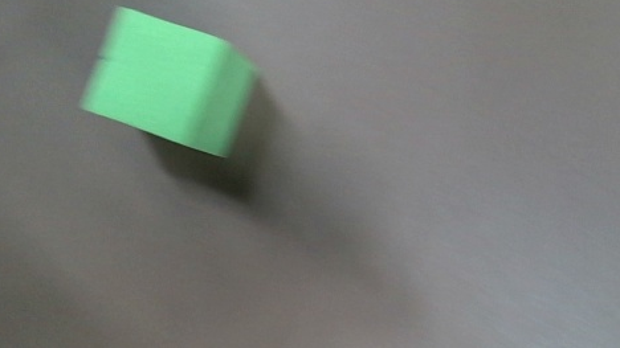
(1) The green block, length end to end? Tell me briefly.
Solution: Tip to tip, the green block measures about 8.4 cm.
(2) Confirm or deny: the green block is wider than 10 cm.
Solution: No
